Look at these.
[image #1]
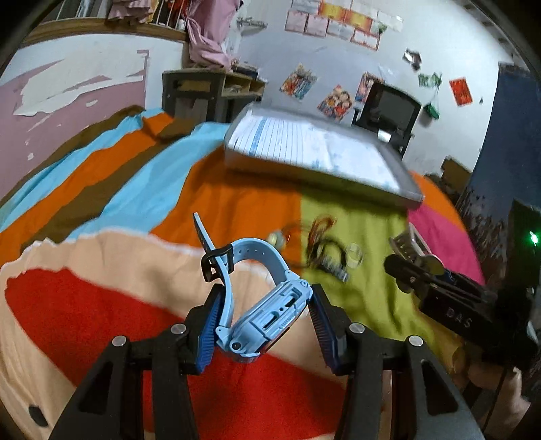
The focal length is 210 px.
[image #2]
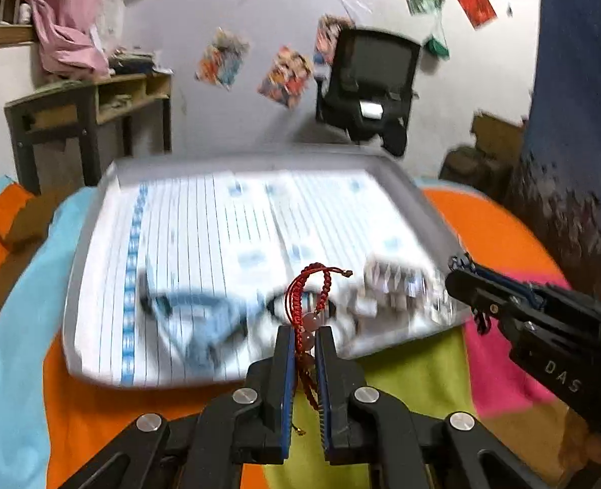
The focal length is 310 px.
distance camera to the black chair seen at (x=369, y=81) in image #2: 144.4cm
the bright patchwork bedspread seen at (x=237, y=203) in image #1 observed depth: 28.4cm
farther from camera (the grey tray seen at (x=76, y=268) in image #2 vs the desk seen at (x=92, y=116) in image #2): the desk
